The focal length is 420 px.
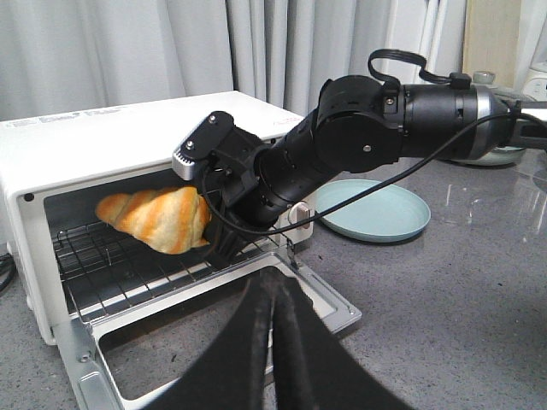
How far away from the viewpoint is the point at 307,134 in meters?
0.33

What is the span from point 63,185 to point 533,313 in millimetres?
559

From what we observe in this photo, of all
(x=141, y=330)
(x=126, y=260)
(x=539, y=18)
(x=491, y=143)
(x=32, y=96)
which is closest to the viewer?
(x=491, y=143)

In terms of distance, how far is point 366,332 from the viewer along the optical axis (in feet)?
1.62

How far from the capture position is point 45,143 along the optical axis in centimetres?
43.9

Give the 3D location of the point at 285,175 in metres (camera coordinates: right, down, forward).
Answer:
(0.009, -0.011, 0.357)

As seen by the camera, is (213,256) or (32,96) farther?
(32,96)

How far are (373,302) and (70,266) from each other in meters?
0.38

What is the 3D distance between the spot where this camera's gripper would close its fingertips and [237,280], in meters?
0.41

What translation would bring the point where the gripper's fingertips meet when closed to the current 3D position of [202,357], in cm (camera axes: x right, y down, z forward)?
(-1.2, -0.4, -4.2)

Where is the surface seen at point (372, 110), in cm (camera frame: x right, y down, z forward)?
(6.8, -5.4, 29.4)

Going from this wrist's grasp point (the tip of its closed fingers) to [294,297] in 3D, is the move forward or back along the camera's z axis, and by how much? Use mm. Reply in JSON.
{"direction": "back", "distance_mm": 19}

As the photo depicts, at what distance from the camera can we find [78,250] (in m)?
0.54

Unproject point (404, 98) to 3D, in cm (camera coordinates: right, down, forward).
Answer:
(9.2, -6.3, 29.9)

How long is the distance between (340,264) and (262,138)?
237 millimetres

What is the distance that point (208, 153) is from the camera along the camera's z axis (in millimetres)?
373

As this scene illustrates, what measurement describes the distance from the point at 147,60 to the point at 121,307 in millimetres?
385

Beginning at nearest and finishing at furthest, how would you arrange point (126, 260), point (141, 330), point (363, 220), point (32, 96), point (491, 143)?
point (491, 143) < point (141, 330) < point (126, 260) < point (32, 96) < point (363, 220)

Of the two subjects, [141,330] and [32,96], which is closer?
[141,330]

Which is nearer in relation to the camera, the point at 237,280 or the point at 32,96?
the point at 237,280

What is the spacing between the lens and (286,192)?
0.37 m

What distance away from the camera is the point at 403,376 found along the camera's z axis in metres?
0.44

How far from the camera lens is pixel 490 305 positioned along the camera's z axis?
544 millimetres

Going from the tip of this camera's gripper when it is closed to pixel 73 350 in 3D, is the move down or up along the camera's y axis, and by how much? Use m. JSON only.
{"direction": "down", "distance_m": 0.122}

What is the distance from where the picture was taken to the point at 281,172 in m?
0.36

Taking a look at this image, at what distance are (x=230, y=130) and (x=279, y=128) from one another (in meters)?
0.14

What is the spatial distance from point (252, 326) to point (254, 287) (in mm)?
19
